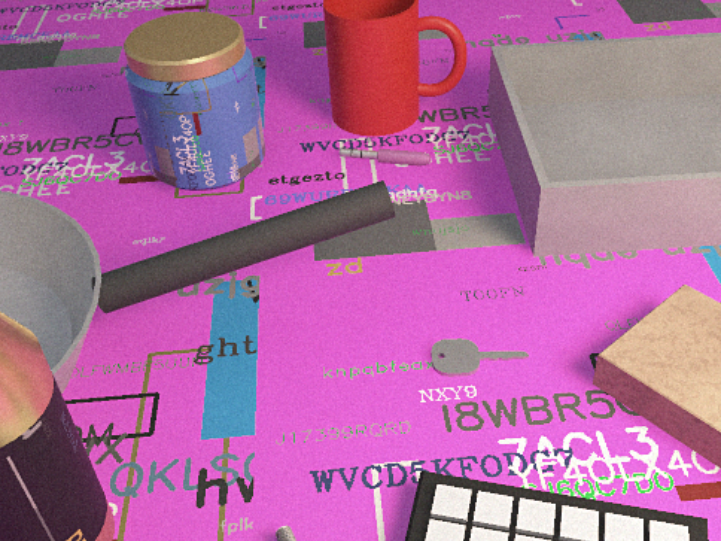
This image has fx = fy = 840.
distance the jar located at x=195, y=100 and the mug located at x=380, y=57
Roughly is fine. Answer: The real-world distance between the jar located at x=195, y=100 and the mug located at x=380, y=57 is approximately 14 centimetres.
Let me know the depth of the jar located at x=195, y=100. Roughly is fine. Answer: The range from the camera to the jar located at x=195, y=100 is 55 centimetres.
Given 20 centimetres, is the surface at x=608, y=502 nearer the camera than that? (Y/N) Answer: N.
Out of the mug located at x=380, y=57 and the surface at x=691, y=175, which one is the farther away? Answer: Checking the mug located at x=380, y=57 against the surface at x=691, y=175, the farther from the camera turns out to be the mug located at x=380, y=57.
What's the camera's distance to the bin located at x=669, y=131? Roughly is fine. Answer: In camera coordinates, the bin located at x=669, y=131 has a depth of 63 centimetres.
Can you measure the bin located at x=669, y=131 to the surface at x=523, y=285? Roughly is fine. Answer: In the real scene, the bin located at x=669, y=131 and the surface at x=523, y=285 are separated by 21 centimetres, point to point.
